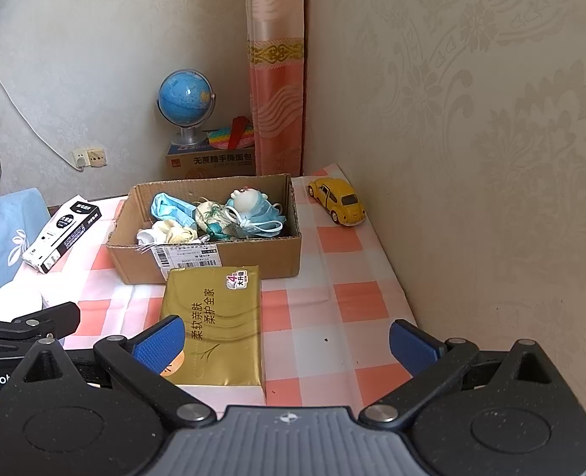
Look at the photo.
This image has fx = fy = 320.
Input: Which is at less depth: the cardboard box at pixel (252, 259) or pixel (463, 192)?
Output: Pixel (463, 192).
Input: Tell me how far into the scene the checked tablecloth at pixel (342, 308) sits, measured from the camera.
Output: About 350 mm.
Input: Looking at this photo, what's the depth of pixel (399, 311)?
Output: About 346 mm.
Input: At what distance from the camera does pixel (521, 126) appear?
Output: About 168 mm.
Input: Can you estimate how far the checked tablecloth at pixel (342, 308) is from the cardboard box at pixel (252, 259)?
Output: About 115 mm.
